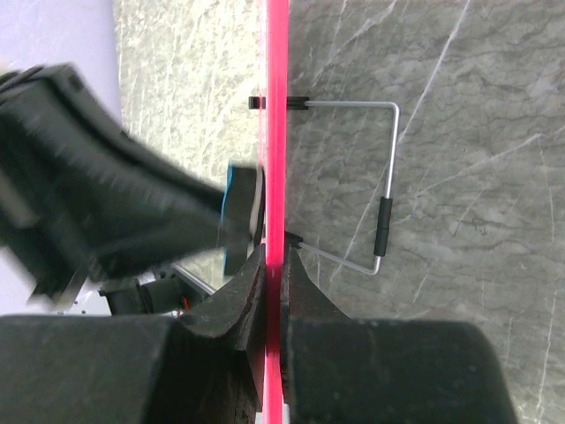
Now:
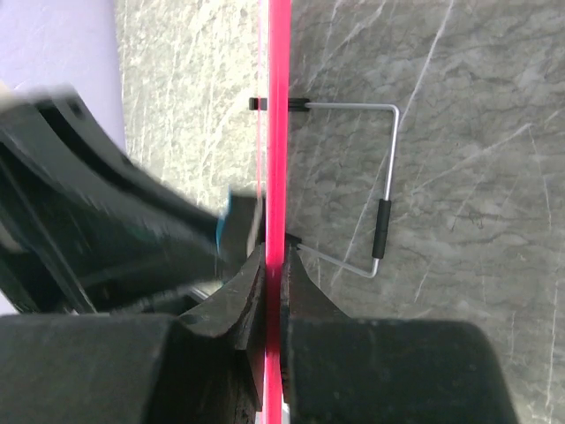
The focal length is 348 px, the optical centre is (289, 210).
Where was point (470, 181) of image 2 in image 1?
[476, 188]
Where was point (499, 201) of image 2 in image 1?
[503, 210]
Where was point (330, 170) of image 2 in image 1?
[334, 167]
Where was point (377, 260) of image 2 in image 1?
[379, 257]
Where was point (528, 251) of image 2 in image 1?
[529, 260]
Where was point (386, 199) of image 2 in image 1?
[387, 197]
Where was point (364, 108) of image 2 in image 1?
[368, 106]
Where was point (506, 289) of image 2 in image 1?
[505, 295]
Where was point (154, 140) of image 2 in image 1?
[152, 125]
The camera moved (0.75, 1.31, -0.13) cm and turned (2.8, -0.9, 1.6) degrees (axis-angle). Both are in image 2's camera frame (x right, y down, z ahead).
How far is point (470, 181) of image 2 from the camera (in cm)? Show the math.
Match in image 1: (476, 188)
Lens distortion: small
Without the rotation = (476, 188) rotated by (-2.8, 0.9, -1.6) degrees = (482, 200)
Disparity in y = 200 - 181 = 19 px
Pixels from centre = 200 - 210 = -10 px
Depth = (focal length × move down - pixels from centre × move ahead) / disparity = (348 × 1.31 - (-10) × (-0.13)) / 19 = (455.88 - 1.3) / 19 = 454.58 / 19 = 23.9 cm
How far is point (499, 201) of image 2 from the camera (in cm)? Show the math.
Match in image 1: (503, 210)
Lens distortion: small
Without the rotation = (503, 210) rotated by (-2.8, 0.9, -1.6) degrees = (511, 221)
Disparity in y = 221 - 201 = 20 px
Pixels from centre = 221 - 210 = 11 px
Depth = (focal length × move down - pixels from centre × move ahead) / disparity = (348 × 1.31 - 11 × (-0.13)) / 20 = (455.88 - (-1.43)) / 20 = 457.31 / 20 = 22.9 cm
